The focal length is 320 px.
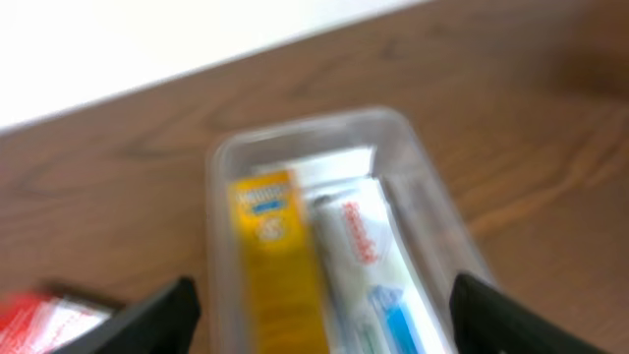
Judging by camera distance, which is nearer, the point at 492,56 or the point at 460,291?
the point at 460,291

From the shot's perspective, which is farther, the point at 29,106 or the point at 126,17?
the point at 29,106

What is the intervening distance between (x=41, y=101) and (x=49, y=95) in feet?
0.04

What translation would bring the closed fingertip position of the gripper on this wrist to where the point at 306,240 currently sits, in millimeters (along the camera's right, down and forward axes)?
(-5, 2, 90)

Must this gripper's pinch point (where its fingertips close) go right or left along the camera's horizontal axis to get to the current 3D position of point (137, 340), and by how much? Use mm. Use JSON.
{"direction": "left", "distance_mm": 39}

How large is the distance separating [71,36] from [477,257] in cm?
44.4

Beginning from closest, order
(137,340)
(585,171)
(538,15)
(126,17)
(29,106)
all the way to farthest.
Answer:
(137,340) < (585,171) < (126,17) < (29,106) < (538,15)

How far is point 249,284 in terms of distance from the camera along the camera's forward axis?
17.0 centimetres

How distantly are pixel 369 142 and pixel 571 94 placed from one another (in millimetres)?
289

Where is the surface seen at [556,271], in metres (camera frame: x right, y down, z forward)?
(0.192, 0.075, 0.253)

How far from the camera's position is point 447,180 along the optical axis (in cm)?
30.5

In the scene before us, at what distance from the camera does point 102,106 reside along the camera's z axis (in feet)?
1.26

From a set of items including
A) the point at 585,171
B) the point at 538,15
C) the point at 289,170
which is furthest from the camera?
the point at 538,15

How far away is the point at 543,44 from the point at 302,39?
1.044 ft

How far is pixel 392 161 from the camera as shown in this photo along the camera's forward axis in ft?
0.80

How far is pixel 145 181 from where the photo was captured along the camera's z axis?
0.32 m

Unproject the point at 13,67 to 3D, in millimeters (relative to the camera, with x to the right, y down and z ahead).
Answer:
(-311, -113, 324)

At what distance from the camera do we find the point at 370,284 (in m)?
0.20

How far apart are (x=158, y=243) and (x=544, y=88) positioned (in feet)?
1.47

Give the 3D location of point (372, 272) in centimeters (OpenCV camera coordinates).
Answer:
(3.6, 6.0, 20.3)

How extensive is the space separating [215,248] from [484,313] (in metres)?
0.24

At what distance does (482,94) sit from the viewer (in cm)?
36.8

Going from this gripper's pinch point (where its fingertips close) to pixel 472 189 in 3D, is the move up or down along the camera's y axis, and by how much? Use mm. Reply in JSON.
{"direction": "up", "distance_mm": 23}

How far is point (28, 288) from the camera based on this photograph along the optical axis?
0.27 metres

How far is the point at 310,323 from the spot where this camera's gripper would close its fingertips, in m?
0.07

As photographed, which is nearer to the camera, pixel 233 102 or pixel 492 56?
pixel 233 102

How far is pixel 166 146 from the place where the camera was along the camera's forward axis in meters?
0.35
